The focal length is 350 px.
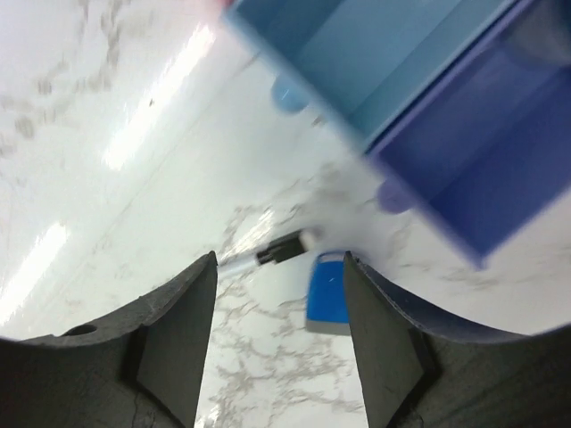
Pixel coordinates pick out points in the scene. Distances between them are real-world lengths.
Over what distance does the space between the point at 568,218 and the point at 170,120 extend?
258 millimetres

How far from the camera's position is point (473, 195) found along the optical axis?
18.5 cm

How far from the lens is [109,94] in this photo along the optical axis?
210 millimetres

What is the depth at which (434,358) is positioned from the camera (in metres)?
0.061

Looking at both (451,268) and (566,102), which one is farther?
(451,268)

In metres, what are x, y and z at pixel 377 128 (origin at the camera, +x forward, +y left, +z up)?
(0.140, -0.038, 0.035)

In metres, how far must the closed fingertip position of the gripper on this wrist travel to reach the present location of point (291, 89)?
0.079

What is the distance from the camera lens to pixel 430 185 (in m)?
0.213

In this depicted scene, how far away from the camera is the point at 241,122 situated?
211 millimetres

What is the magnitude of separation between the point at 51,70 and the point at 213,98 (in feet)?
0.327

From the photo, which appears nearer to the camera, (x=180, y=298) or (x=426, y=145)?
(x=180, y=298)

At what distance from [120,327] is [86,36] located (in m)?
0.196

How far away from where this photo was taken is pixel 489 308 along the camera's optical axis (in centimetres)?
24.4

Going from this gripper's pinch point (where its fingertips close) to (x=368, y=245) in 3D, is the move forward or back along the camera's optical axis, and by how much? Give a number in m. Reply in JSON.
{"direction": "forward", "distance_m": 0.084}

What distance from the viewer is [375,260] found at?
0.236 m

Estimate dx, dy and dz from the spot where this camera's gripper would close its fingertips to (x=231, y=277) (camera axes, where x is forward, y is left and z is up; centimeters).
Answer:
(9.8, 3.5, -2.4)

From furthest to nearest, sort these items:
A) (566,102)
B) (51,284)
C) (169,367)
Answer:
(51,284) > (566,102) > (169,367)

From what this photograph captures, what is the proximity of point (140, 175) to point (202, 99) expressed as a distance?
6.4 centimetres

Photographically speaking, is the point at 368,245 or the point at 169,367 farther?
the point at 368,245

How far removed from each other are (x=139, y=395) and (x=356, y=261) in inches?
3.36

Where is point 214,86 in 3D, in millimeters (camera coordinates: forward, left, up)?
(206, 41, 76)

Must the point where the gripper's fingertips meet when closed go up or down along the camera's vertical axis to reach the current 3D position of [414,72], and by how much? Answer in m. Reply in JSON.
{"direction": "up", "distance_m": 0.083}

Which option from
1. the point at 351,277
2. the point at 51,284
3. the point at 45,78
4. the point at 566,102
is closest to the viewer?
the point at 351,277

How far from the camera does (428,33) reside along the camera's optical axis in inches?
7.35

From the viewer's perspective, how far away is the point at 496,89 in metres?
0.193

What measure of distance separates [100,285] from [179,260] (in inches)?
2.60

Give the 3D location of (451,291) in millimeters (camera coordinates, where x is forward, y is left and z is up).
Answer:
(241, -117, -53)
